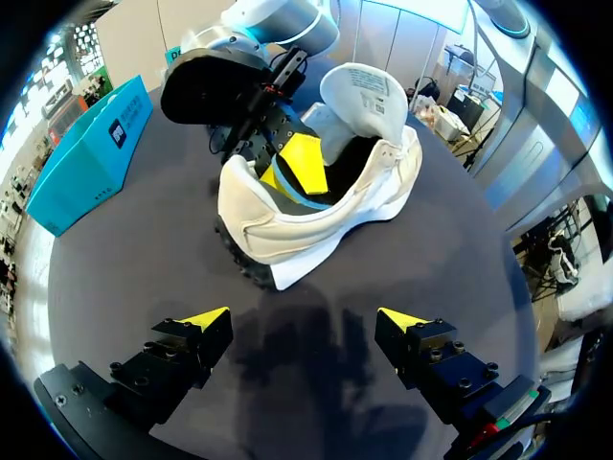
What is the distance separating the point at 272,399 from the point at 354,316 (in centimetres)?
11.8

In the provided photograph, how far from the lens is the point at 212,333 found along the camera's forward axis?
84 millimetres

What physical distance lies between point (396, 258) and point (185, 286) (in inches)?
9.40

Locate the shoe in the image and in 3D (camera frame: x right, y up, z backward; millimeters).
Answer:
[315,225], at (7, 6, -134)

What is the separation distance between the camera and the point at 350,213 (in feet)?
0.471

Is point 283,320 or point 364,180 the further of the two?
point 283,320

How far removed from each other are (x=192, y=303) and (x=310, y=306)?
12.6 cm

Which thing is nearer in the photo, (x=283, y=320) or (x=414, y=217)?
(x=283, y=320)

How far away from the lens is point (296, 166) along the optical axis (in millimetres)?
126

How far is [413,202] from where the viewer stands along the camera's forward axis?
0.250 m

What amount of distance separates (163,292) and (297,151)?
0.208 metres

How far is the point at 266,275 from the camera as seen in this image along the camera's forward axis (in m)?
0.174

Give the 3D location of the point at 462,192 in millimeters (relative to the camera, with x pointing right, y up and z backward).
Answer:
(273, 74, -269)

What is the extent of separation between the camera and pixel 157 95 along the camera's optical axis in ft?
1.491

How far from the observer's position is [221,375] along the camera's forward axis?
5.99 inches

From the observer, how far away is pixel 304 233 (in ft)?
0.443

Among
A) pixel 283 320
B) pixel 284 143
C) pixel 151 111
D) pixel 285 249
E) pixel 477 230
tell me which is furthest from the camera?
pixel 151 111

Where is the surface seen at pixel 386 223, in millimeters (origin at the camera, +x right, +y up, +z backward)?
(100, 13, -233)
